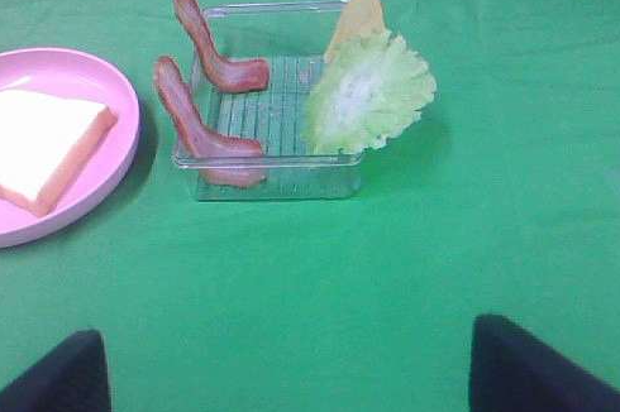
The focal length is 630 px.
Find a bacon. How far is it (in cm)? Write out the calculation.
Pixel: (233, 76)
Endpoints: (176, 13), (257, 89)
Apparent size = sqrt((257 - 176)^2 + (89 - 13)^2) = 111 px
True size: about 9.3 cm
Depth = focal length * true size / apparent size = 630 * 9.3 / 111 = 52.8 cm
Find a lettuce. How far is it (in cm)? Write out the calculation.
Pixel: (376, 85)
Endpoints: (307, 146), (413, 50)
Apparent size = sqrt((413 - 307)^2 + (146 - 50)^2) = 143 px
True size: about 10.2 cm
Depth = focal length * true size / apparent size = 630 * 10.2 / 143 = 44.9 cm
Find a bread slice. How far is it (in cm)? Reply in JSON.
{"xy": [17, 145], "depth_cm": 47.7}
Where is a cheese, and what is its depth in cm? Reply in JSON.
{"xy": [362, 15], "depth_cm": 49.6}
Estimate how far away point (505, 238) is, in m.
0.42
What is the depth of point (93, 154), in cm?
50.1
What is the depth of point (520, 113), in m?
0.50
